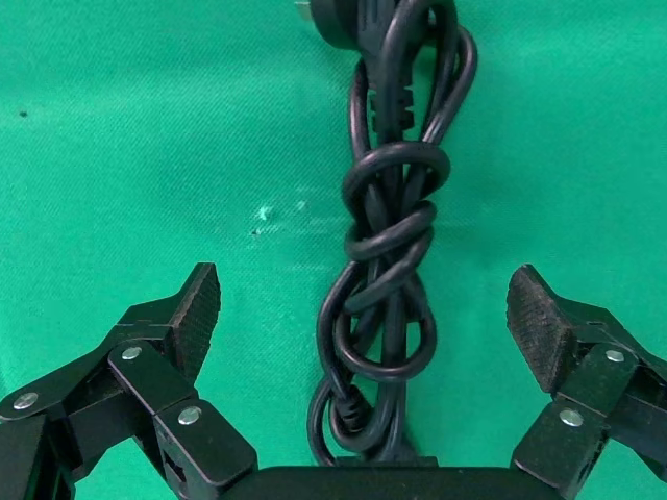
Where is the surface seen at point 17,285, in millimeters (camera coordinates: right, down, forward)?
(-149, 17, 213)

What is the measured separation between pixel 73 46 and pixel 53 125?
0.111 ft

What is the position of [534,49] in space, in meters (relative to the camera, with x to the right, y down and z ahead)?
(0.074, -0.074, 0.167)

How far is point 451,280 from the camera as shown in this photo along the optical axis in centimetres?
19.1

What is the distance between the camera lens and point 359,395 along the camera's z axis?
0.591 feet

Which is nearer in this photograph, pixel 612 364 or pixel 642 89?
pixel 612 364

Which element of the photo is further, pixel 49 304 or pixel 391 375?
pixel 49 304

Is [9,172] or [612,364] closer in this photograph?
[612,364]

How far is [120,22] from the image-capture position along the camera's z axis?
7.09 inches

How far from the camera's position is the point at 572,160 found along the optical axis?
0.17m

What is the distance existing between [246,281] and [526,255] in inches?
4.69

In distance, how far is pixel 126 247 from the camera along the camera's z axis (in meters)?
0.20

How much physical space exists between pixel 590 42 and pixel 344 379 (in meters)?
0.15

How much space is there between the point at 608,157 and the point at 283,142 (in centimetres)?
12.7

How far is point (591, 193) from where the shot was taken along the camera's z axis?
177 millimetres

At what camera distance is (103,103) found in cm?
18.8

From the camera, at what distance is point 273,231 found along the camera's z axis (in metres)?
0.19
